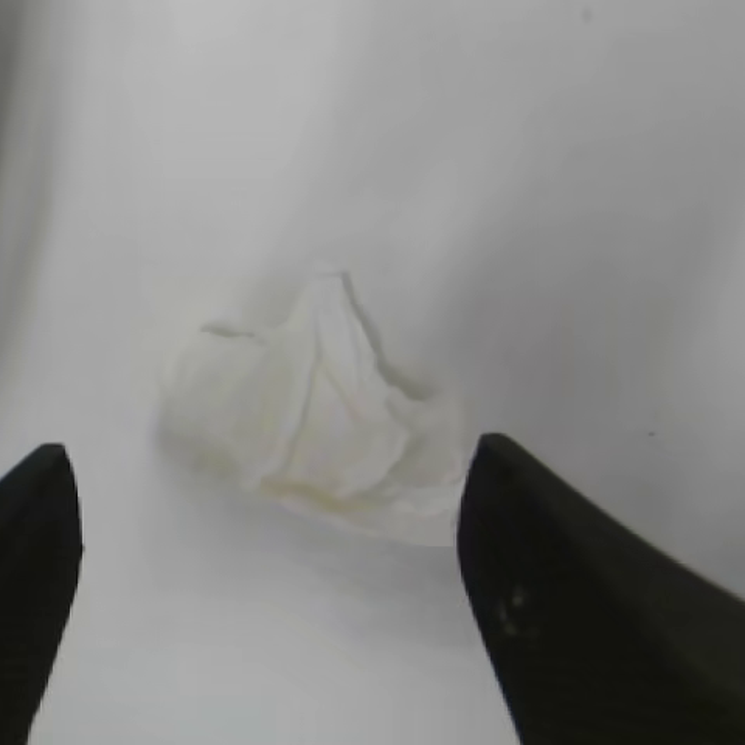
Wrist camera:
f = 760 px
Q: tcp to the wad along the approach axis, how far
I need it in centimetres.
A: 4.4 cm.
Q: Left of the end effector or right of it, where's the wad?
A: Right.
